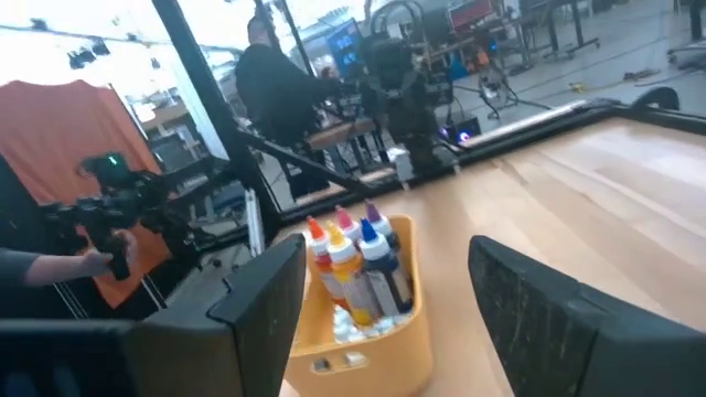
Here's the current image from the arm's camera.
Q1. How far off is the surface at (132, 85) from the surface at (154, 191)?
a. 2.33 metres
b. 1.43 metres
c. 3.80 metres
d. 0.87 metres
A1. c. 3.80 metres

Q2. How far off is the surface at (635, 298) from the surface at (360, 212)?
a. 0.32 metres
b. 0.21 metres
c. 0.49 metres
d. 0.76 metres
A2. c. 0.49 metres

Q3. How far off is the surface at (438, 224) from the surface at (434, 281)?
a. 0.32 metres
b. 0.14 metres
c. 0.07 metres
d. 0.70 metres
A3. b. 0.14 metres

Q4. please estimate depth for the surface at (434, 281)
a. 0.82 metres
b. 1.60 metres
c. 0.43 metres
d. 0.22 metres
A4. c. 0.43 metres

Q5. Say the depth of the surface at (154, 191).
a. 1.70 metres
b. 0.80 metres
c. 7.65 metres
d. 3.61 metres
A5. b. 0.80 metres

